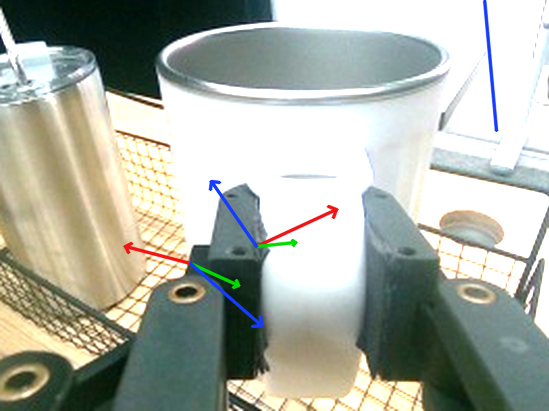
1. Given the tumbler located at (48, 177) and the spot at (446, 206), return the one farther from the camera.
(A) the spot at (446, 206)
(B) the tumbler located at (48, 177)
(A)
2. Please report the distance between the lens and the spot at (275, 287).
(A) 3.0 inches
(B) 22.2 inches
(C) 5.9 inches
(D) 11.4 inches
(A)
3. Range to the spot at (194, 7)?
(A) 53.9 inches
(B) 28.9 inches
(A)
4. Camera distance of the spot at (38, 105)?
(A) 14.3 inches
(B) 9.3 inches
(B)
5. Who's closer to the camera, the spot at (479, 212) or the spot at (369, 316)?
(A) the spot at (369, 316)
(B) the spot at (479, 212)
(A)
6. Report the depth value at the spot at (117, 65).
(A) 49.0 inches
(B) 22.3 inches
(A)
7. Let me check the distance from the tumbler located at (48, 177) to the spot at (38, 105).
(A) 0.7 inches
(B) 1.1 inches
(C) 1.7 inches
(C)
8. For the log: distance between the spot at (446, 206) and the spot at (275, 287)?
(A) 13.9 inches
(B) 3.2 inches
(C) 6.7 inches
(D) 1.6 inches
(A)
